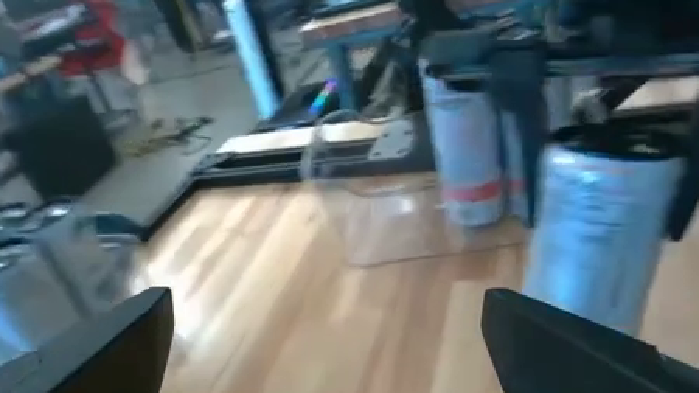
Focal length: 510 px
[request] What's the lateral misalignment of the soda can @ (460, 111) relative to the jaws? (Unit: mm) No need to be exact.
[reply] 137 to the right
